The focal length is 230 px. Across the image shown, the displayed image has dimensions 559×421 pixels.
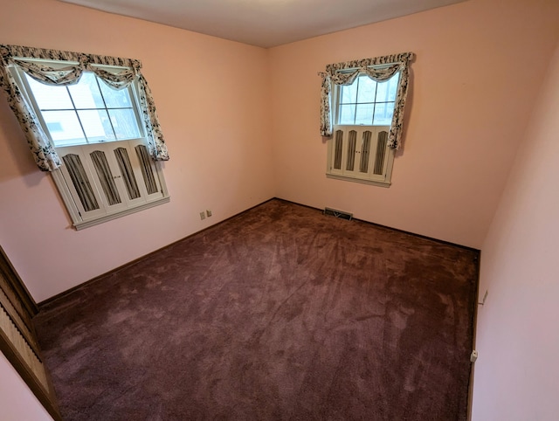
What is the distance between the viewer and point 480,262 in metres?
2.46

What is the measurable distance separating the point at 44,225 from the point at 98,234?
0.42m

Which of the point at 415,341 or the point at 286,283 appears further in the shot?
the point at 286,283

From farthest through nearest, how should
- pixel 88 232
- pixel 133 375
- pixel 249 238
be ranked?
pixel 249 238 → pixel 88 232 → pixel 133 375

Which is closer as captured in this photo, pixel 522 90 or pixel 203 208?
pixel 522 90

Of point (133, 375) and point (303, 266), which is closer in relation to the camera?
point (133, 375)

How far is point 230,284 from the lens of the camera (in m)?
2.39

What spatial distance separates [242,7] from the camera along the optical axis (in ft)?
6.93

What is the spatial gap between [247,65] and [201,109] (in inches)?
42.9

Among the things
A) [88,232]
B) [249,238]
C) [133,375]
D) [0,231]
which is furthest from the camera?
[249,238]

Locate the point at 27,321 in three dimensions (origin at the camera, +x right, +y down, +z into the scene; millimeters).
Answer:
(-2068, 914, 1871)

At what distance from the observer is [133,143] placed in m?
2.51

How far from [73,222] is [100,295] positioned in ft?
2.54

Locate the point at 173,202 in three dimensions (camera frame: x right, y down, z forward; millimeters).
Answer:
(-1405, -110, 3018)

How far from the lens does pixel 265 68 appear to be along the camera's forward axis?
3715 millimetres

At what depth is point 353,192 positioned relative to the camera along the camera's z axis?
351cm

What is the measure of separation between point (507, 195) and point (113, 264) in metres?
4.12

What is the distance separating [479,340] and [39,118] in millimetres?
3826

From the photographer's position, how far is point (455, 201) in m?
2.70

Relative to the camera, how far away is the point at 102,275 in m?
2.54

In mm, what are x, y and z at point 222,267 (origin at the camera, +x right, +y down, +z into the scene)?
(-664, 664, 2645)

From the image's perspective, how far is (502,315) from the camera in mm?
1265

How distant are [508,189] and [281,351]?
2519 mm
